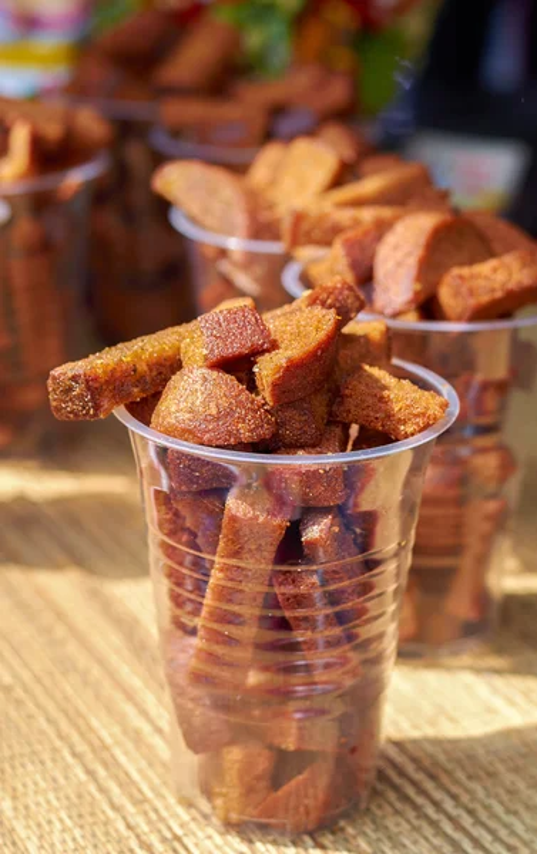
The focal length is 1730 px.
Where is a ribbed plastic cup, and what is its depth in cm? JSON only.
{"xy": [279, 615], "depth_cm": 37.8}
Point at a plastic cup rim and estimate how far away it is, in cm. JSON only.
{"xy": [314, 459], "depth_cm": 36.0}
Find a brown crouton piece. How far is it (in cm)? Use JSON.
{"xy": [237, 587], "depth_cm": 37.4}
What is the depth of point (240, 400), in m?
0.37
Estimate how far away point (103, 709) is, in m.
0.45
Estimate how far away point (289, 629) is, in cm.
37.9
